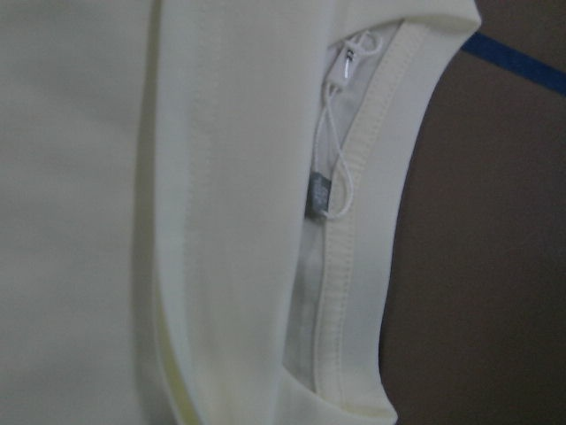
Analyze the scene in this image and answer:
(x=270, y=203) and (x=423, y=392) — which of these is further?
(x=423, y=392)

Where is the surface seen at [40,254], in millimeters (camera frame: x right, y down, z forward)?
(-75, 13, 126)

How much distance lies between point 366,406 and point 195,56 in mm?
148

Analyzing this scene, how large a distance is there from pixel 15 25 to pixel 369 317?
15.5 centimetres

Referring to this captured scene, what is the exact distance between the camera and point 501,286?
0.611ft

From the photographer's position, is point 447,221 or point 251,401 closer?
point 251,401

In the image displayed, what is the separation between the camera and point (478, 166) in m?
0.18

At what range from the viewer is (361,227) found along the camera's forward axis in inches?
6.28

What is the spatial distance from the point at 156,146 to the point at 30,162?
0.121ft

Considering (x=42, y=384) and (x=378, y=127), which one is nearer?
(x=42, y=384)

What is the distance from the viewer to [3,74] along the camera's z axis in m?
0.12

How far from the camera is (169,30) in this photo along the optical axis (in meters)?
0.13

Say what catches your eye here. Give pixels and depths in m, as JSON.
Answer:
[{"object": "small label", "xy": [317, 197], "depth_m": 0.153}]

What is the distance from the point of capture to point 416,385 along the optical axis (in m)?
0.17

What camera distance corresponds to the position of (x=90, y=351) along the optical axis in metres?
0.13

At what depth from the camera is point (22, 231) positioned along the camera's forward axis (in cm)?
12.3

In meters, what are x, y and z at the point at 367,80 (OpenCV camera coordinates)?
(0.032, -0.051, 0.158)

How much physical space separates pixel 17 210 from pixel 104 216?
0.02m
